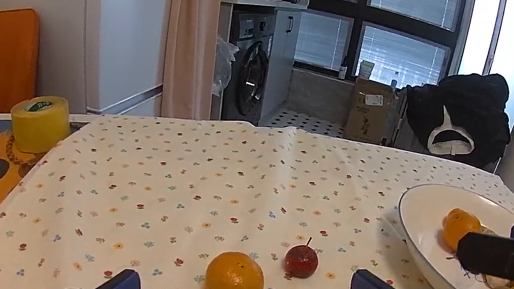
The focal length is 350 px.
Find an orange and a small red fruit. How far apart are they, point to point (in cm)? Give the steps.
Orange: at (233, 282), depth ≈ 22.0 cm
Small red fruit: at (301, 259), depth ≈ 26.3 cm
Gap in the image plane ≈ 5.1 cm
Depth gap = 26.3 − 22.0 = 4.3 cm
Distance = √(gap in the image plane² + depth gap²) = √(5.1² + 4.3²) = 6.7 cm
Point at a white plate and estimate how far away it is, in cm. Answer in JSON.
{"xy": [425, 204], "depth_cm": 34.1}
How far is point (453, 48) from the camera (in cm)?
219.9
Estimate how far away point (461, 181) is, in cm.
47.6
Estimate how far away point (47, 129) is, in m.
0.375
